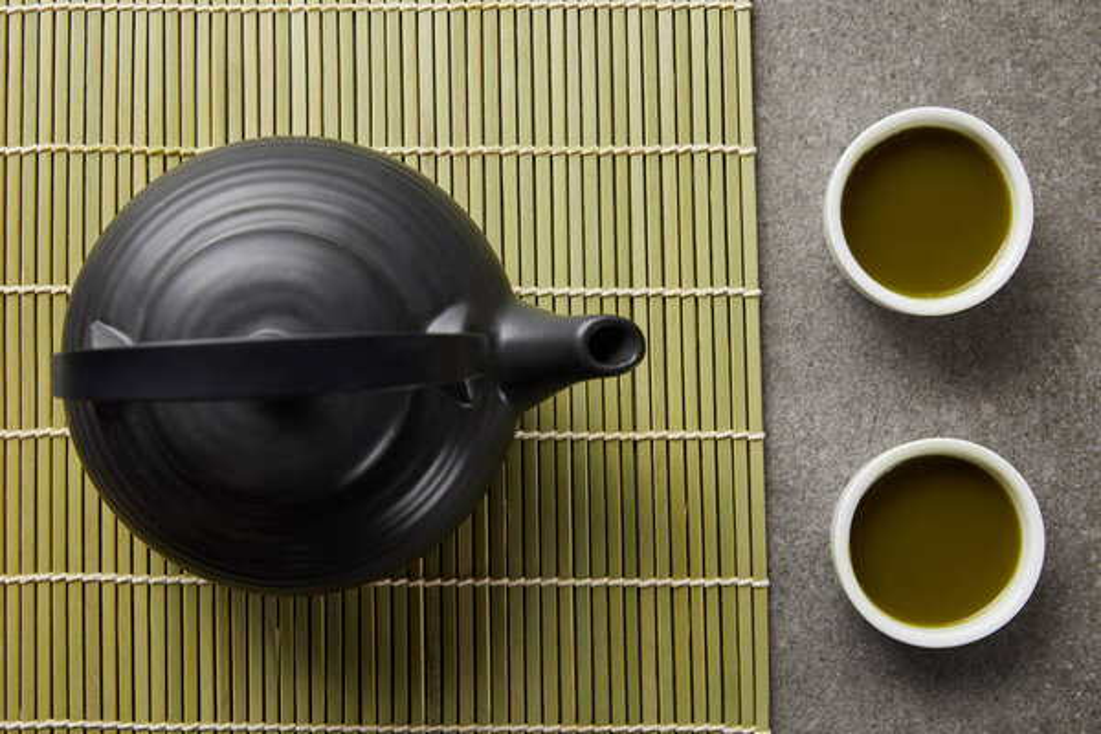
Query: Now find how far the white ceramic cup seen at (1002, 255) is from the cup rim seen at (1000, 600).
Result: 129 mm.
Query: quick check: the teapot handle seen at (266, 367) or the white ceramic cup seen at (1002, 255) closer to cam?
Result: The teapot handle.
Query: What's the camera's distance to the cup rim seen at (1000, 600)?
Result: 564 mm.
Query: In this picture, how far from the camera is the point at (1063, 518)?
Result: 580 mm.
Query: camera to the point at (907, 533) distance pls
Result: 563 mm.
Query: Can you estimate how far the teapot handle seen at (266, 367) is from the point at (1063, 518)?
Result: 331 mm.
Query: Estimate how far the point at (907, 533) lies from the point at (182, 37) in the physical scene.
Result: 331 mm.
